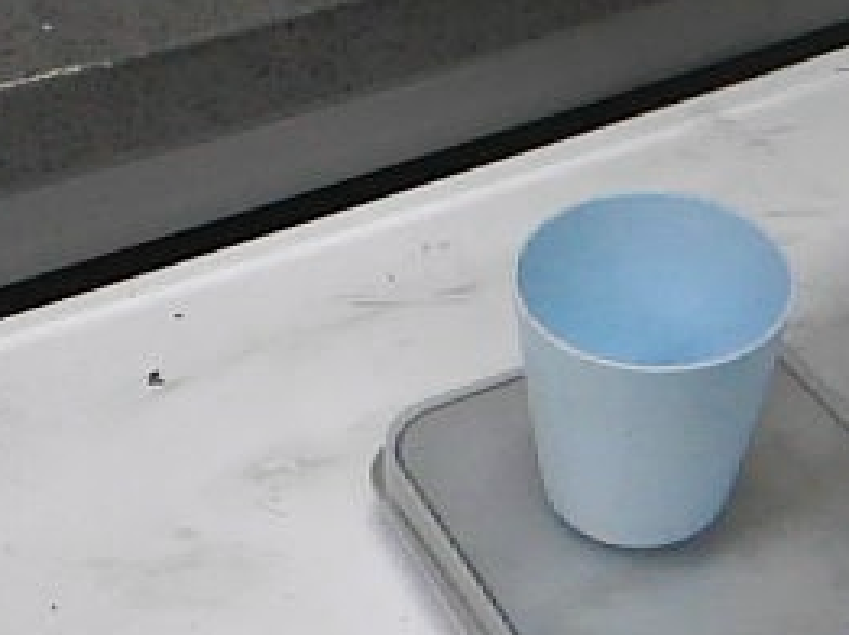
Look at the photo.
What is the distance between the camera and the cup?
A. 1.679 m
B. 0.461 m
C. 1.091 m
D. 0.709 m
Answer: B
what length is the cup
A. 0.099 m
B. 0.026 m
C. 0.050 m
Answer: A
How wide is the cup, so I know how far to open the claw?
A. 0.064 m
B. 0.031 m
C. 0.133 m
Answer: A
